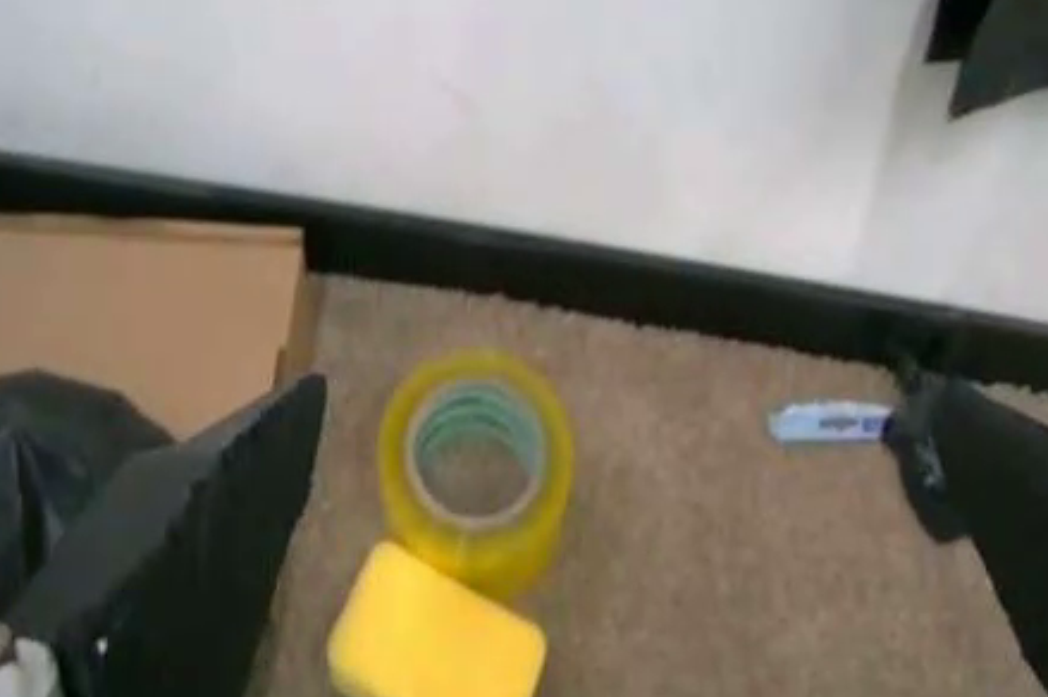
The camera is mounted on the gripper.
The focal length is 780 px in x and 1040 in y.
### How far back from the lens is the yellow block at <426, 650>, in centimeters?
Somewhere near 43.6 cm.

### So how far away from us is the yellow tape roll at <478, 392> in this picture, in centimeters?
About 50.9 cm from the camera.

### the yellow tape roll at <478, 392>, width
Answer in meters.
Probably around 0.119 m.

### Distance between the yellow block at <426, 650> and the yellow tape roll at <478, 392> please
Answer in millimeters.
Best guess: 133 mm.

